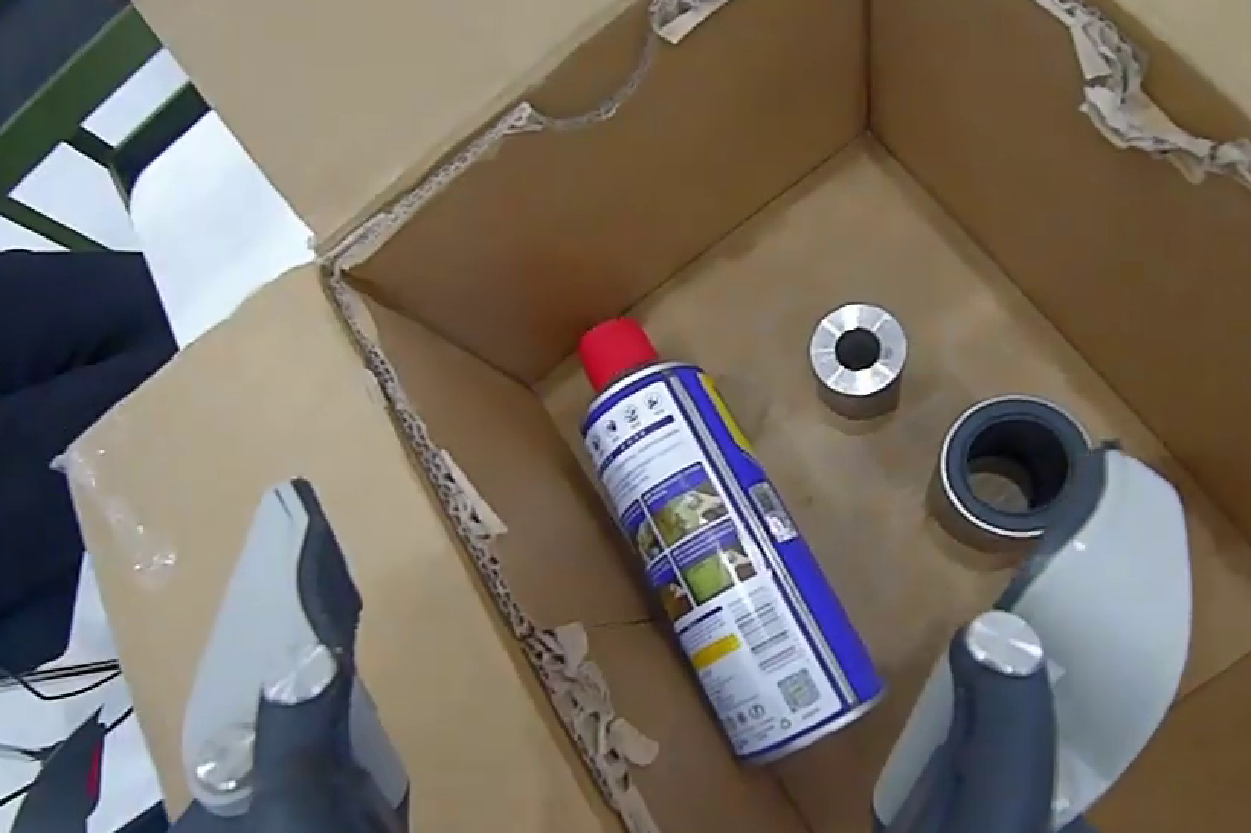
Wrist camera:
Prompt: If a vertical line is drawn on the image halfway between the metal cylinder at (858, 348) and the red cap at (614, 348), is the red cap at (614, 348) to its left or right?
Response: left

Prompt: After a left-right flip of the image, is the metal cylinder at (858, 348) to the right or left of the red cap at (614, 348)?
Response: left

